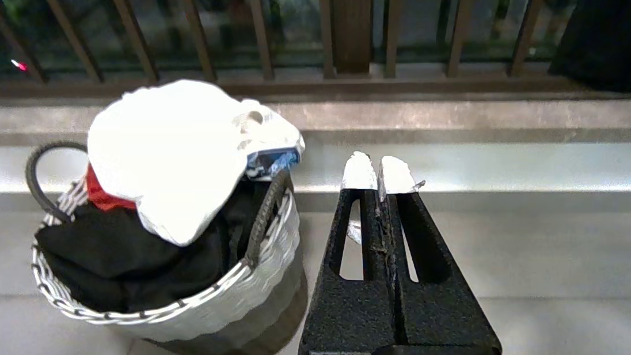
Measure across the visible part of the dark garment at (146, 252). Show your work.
Actual span: about 25.8 cm
Edges: (50, 266), (240, 239)
Apparent span = sqrt((240 - 50)^2 + (266 - 239)^2) = 192 px
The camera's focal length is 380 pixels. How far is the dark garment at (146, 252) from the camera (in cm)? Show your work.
Distance = focal length * actual span / apparent span = 380 * 25.8 / 192 = 51.1 cm
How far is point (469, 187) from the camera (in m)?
0.903
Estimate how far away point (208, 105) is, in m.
0.575
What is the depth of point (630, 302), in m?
0.767
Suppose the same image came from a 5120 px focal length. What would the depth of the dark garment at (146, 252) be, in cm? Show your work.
Distance = focal length * actual span / apparent span = 5120 * 25.8 / 192 = 688.0 cm
